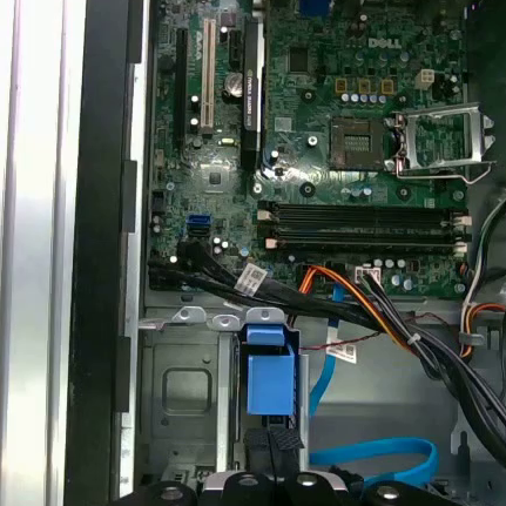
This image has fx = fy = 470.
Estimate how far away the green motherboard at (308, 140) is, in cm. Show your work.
Physical span ≈ 20.0 cm
Edge pixels: (307, 264), (311, 15)
Span in pixels = √((311 − 307)² + (264 − 15)²) = 249 px
Depth = focal length × physical span / span in pixels = 470 × 20.0 / 249 = 37.8 cm
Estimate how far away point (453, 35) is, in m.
0.370
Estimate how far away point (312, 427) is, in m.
0.364
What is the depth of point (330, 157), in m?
0.359
